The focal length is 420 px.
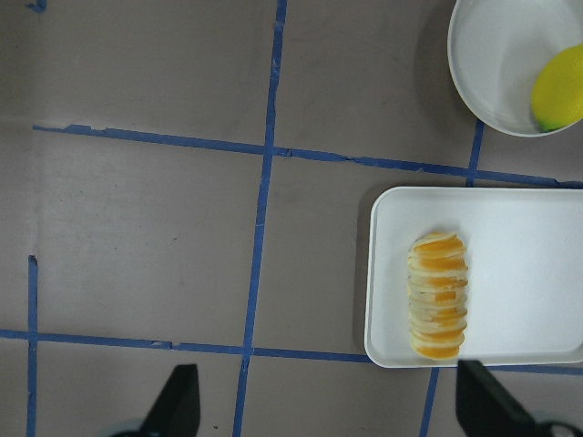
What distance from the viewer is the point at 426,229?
500 mm

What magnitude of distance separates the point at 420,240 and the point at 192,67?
0.316 m

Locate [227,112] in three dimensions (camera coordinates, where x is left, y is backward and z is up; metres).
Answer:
(0.076, -0.460, 0.113)

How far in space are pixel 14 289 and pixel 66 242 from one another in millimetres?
83

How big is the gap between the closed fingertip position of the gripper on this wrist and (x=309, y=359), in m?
0.375

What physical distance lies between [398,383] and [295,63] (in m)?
0.407

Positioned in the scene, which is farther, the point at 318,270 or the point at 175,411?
the point at 318,270

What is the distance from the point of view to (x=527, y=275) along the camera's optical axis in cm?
52.1

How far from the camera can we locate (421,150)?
485mm

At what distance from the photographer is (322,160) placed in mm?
477

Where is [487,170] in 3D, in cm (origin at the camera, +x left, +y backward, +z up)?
(-22.5, -49.5, 5.3)

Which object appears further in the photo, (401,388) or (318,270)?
(401,388)

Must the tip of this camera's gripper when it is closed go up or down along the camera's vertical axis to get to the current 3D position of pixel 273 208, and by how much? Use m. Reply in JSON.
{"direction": "up", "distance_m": 0.069}

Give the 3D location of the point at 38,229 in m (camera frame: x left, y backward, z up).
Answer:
(0.284, -0.462, -0.016)

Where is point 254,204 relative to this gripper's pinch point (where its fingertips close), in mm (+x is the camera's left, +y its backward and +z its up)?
(59, -319, 73)

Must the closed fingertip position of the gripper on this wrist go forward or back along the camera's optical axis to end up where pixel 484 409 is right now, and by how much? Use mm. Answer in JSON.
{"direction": "back", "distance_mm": 36}

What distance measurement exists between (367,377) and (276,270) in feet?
0.594

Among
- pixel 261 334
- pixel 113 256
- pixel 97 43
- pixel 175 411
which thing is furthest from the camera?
pixel 261 334

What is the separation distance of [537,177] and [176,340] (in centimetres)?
47.2

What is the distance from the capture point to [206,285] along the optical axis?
49.0 cm

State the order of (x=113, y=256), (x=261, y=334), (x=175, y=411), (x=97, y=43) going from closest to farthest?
(x=175, y=411) < (x=97, y=43) < (x=113, y=256) < (x=261, y=334)

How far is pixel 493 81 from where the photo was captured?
1.553ft

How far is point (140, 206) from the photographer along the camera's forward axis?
18.42 inches

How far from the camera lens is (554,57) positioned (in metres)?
0.458

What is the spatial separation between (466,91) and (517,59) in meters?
0.073

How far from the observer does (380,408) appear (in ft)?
1.759
